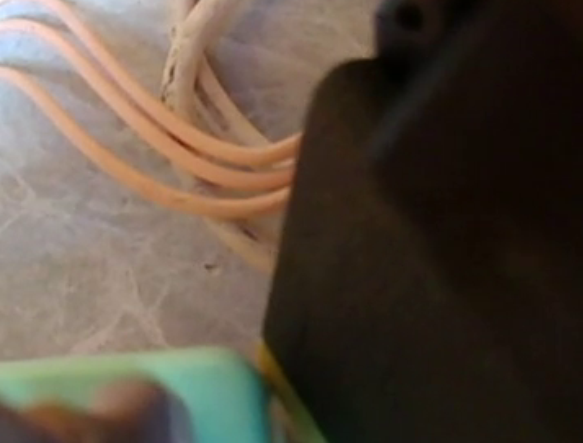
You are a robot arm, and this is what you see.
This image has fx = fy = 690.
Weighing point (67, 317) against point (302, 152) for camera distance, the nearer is point (302, 152).
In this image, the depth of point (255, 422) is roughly 3 in.
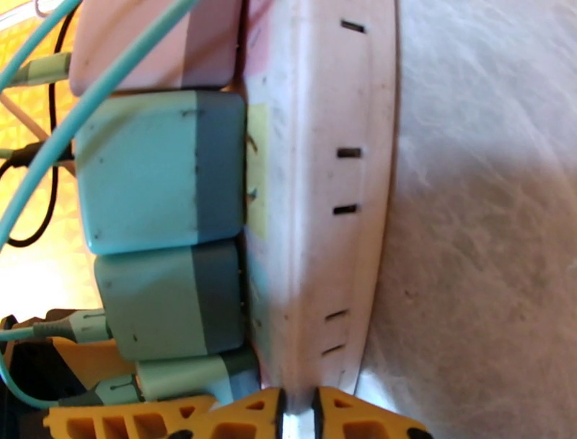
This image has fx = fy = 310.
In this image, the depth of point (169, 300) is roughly 3 in.
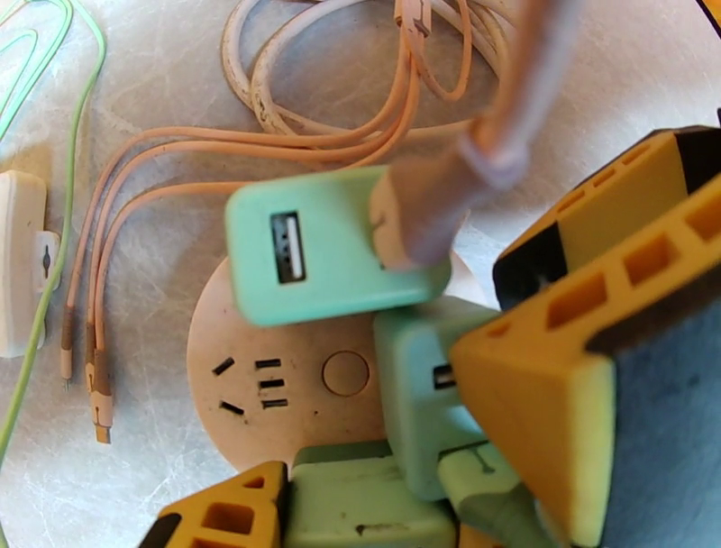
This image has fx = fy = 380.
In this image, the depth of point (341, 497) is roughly 3 in.
